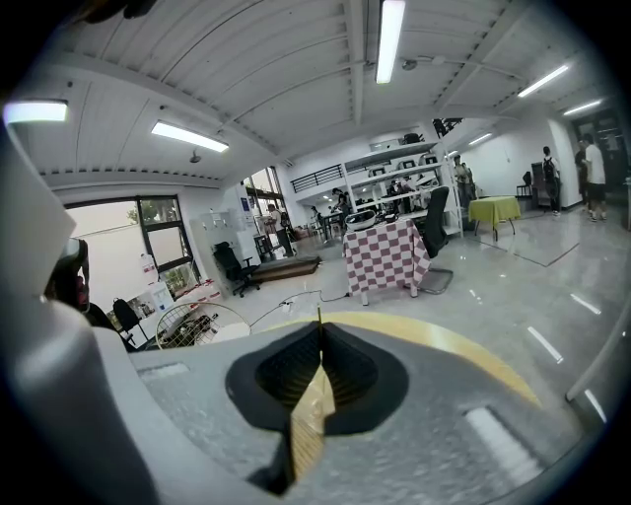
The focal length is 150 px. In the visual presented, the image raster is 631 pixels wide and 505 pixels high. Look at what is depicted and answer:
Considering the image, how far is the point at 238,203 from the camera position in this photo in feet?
14.559

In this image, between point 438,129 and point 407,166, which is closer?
point 407,166

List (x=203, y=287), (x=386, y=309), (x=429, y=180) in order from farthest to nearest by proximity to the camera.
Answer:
(x=203, y=287)
(x=429, y=180)
(x=386, y=309)

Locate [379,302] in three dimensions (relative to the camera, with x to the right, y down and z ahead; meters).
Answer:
(0.636, 0.566, 1.475)

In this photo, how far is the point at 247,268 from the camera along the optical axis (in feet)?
10.421

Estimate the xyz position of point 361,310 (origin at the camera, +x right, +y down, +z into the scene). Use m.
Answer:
(0.435, 0.633, 1.451)

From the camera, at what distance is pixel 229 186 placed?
12.123 feet

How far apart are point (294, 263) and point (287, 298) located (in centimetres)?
132.8

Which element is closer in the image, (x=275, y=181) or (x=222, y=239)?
(x=222, y=239)

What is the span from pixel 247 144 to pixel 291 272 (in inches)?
114.20

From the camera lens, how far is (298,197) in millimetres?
5986

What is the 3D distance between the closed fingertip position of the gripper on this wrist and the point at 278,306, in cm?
216.7

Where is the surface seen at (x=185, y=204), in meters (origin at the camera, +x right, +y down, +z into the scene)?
(-3.165, -1.056, 2.770)

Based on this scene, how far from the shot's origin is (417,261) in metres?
1.186

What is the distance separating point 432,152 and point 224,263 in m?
5.043

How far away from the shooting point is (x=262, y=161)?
327.7cm

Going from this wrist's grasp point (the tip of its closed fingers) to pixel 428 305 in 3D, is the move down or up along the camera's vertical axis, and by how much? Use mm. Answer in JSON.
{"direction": "down", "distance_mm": 471}

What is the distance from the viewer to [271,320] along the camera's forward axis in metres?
1.742

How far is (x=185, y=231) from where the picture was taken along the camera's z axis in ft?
9.332

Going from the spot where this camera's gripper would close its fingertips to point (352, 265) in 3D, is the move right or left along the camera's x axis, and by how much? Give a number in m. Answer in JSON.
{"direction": "right", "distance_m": 0.321}

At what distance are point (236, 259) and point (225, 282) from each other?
579 mm

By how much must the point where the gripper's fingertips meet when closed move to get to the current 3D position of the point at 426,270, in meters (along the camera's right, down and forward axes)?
(0.949, 0.137, 1.036)

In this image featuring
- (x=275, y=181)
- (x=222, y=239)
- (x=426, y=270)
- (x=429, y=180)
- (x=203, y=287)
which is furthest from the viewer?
(x=275, y=181)

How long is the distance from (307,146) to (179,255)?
393.0cm

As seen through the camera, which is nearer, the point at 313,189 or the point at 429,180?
the point at 429,180

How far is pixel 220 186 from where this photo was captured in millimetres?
3662

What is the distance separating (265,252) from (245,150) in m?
3.473
